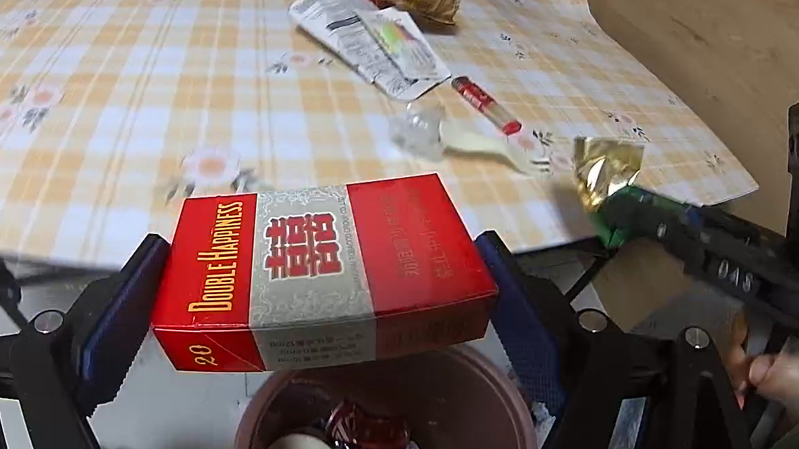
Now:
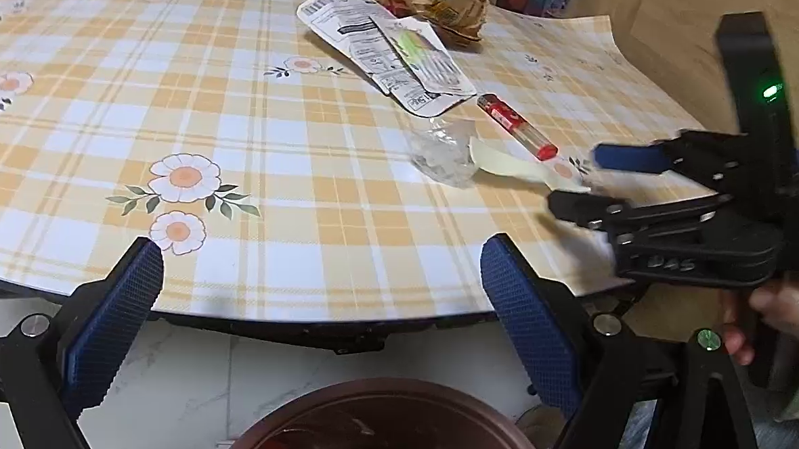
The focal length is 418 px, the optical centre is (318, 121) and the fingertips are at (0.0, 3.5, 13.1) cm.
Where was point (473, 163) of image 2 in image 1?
[442, 142]
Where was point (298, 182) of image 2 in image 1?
[303, 165]
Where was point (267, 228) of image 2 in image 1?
[280, 204]
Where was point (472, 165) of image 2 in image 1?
[442, 144]
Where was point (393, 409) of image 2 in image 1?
[392, 360]
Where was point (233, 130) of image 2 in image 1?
[245, 123]
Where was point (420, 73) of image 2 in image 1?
[399, 61]
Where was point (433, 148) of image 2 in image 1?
[409, 131]
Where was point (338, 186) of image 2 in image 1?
[334, 167]
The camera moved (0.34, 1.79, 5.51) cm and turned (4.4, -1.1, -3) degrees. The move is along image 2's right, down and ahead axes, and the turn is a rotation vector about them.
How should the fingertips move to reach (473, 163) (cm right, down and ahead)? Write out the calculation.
In image 1: (442, 142)
Lens distortion: too large to triangulate
Depth by eye ≈ 24.2 cm
Right of the camera ≈ 9.5 cm
Down from the camera ≈ 2.5 cm
From the fingertips = (right, down, depth) − fingertips = (9.5, 2.5, 24.2) − (0.0, 3.5, 13.1) = (9.5, -1.0, 11.1) cm
Between the fingers? no
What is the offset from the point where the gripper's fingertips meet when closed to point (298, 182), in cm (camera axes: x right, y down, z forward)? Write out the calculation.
In image 1: (303, 165)
Lens distortion: small
With the camera's turn undone = (303, 165) rotated by (-4.4, 1.1, 3) degrees = (308, 197)
Shift in y = 197 − 182 = 15 px
Pixels from centre = 197 − 121 = 76 px
Depth = (focal length × move down − pixels from centre × move ahead) / shift = (418 × 1.79 − 76 × 5.51) / 15 = (748.22 − 418.76) / 15 = 329.46 / 15 = 22.0 cm
Right of the camera = (x − centre x) × depth / focal length = (298 − 318) × 22.0 / 418 = -1.1 cm
Down from the camera = (y − centre y) × depth / focal length = (182 − 121) × 22.0 / 418 = 3.2 cm
From the fingertips = (right, down, depth) − fingertips = (-1.1, 3.2, 22.0) − (0.0, 3.5, 13.1) = (-1.1, -0.3, 8.9) cm
Between the fingers? no
